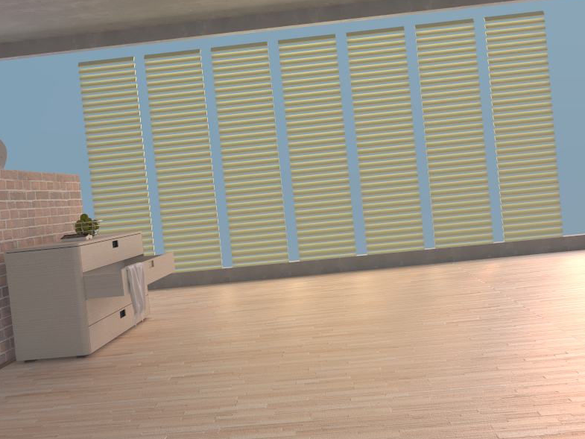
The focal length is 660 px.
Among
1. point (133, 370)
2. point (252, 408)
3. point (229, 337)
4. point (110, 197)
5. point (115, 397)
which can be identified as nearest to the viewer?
point (252, 408)

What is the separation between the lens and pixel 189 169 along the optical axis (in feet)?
20.6

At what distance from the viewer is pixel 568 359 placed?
258 centimetres

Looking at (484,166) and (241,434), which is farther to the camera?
(484,166)

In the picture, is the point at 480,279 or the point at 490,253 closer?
the point at 480,279

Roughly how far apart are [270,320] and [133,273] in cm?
90

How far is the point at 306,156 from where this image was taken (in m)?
6.21

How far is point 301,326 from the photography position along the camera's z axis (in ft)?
12.4

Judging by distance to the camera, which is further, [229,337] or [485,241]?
[485,241]

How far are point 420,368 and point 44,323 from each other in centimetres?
202

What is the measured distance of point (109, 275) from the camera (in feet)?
11.6

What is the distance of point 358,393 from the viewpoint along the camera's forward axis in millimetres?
2425

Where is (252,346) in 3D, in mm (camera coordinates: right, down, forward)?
(-206, 653, 3391)

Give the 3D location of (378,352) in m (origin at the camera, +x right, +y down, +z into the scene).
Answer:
(0.39, 0.61, 3.00)

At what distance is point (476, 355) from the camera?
2789mm

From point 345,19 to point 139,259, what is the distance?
119 inches

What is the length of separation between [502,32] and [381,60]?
3.73 ft

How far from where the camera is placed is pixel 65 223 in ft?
14.8

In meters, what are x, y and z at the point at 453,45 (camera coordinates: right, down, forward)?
(1.49, -1.61, 6.07)

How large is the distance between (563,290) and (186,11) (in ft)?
12.8

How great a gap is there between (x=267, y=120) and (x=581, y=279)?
3130mm

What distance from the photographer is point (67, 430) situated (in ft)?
7.72

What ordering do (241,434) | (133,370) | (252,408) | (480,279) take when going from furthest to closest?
(480,279) → (133,370) → (252,408) → (241,434)
